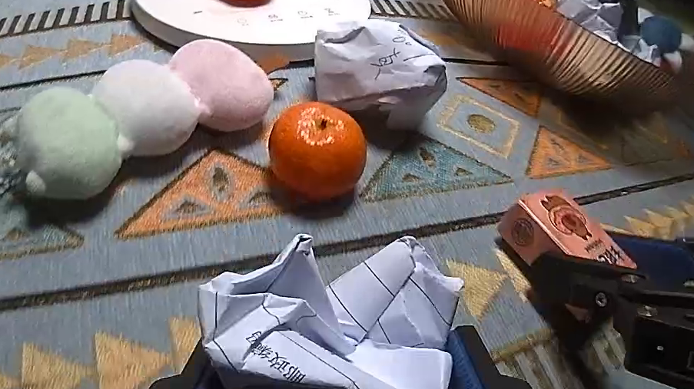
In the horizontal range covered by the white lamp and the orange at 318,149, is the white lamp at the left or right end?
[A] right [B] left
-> [B] left
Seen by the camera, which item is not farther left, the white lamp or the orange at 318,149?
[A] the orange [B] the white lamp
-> [A] the orange
